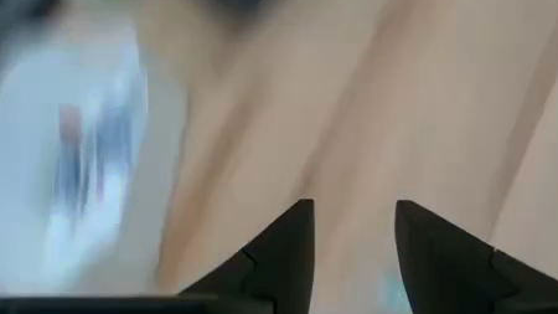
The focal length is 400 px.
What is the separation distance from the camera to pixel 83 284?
306mm

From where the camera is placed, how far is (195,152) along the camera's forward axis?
34.4 centimetres

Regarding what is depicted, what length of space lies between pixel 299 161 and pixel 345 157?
0.117ft

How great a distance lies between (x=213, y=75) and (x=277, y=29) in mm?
68

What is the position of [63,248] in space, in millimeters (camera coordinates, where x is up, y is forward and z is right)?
(-70, 324, -163)

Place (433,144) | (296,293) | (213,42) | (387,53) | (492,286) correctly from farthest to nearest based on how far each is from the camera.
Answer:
(213,42) → (387,53) → (433,144) → (296,293) → (492,286)

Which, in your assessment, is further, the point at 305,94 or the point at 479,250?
the point at 305,94

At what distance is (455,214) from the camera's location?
25.5 cm

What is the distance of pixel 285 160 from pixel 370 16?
13.4 cm

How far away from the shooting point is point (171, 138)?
0.345m

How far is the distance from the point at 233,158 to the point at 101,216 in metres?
0.121

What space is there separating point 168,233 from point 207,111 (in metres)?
0.106

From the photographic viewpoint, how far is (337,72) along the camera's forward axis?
1.030 feet

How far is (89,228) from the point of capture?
33.9 cm

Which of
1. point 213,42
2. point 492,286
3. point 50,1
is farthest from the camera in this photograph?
point 50,1

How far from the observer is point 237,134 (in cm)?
33.3

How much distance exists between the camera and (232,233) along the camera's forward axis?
31.2cm

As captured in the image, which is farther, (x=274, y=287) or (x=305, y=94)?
(x=305, y=94)

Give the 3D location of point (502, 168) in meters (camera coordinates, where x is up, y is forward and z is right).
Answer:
(-0.007, 0.251, 0.148)

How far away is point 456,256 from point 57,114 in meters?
0.381

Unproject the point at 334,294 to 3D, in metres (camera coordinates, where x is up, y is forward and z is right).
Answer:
(-0.094, 0.272, 0.038)

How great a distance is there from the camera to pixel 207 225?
0.322 m
